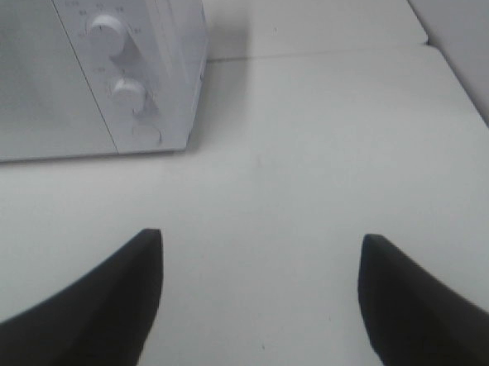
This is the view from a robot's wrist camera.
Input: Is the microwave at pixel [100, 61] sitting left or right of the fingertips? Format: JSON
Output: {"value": "left"}
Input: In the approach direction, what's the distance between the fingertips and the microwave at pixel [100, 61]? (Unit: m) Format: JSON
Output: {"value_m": 0.370}
